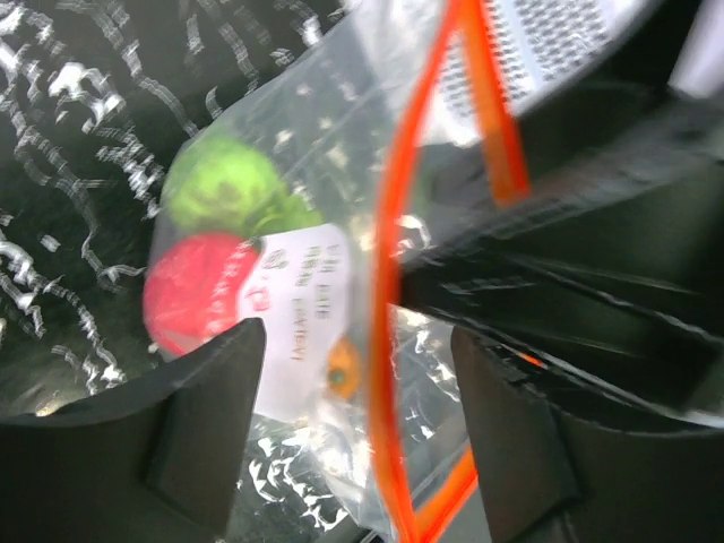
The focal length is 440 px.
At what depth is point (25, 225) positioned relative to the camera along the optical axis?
0.931ft

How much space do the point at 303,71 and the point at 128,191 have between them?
0.175m

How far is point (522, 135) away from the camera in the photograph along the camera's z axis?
0.545ft

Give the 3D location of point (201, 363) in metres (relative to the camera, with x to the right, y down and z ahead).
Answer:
(-0.036, 0.020, 0.099)

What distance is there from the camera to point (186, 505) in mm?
84

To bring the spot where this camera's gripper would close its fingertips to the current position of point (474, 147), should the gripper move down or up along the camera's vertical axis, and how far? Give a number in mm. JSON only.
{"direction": "up", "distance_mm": 70}

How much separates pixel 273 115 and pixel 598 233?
1.035ft

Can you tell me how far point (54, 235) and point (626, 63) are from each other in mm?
330

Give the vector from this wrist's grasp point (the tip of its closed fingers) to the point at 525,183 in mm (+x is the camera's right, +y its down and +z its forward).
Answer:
(65, -55, 24)

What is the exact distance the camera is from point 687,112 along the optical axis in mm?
82

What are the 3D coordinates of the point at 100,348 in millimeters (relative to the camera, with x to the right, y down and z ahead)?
(-178, 50, 295)

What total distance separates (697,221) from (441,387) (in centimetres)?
33.4

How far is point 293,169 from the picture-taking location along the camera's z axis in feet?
1.185

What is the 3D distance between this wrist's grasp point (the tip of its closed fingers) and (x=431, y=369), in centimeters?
26.8

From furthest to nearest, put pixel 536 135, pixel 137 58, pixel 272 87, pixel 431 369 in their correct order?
pixel 431 369 → pixel 272 87 → pixel 137 58 → pixel 536 135

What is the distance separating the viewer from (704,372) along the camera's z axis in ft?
0.327

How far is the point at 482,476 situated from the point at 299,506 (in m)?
0.280

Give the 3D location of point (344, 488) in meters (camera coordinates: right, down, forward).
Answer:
(-0.015, 0.171, 0.353)

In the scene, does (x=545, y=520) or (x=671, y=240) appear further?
(x=671, y=240)

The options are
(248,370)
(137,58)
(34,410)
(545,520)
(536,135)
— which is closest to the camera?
(545,520)

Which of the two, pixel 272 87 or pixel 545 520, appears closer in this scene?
pixel 545 520

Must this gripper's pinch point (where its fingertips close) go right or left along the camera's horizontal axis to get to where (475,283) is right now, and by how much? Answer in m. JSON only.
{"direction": "right", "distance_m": 0.031}

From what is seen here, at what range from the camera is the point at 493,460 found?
0.097 meters

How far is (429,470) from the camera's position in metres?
0.393

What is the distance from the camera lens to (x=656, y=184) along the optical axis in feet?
0.282

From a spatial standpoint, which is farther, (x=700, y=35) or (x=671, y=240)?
(x=700, y=35)

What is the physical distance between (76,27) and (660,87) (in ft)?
1.177
